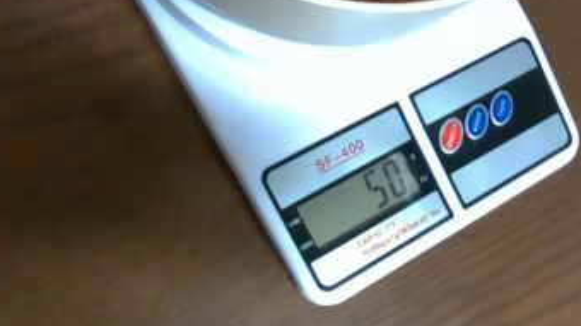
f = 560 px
distance from the display at <381, 188> to the scale at <385, 137>	2.2 cm
the display measured width	1.9 cm
the display end-to-end length	5.1 cm
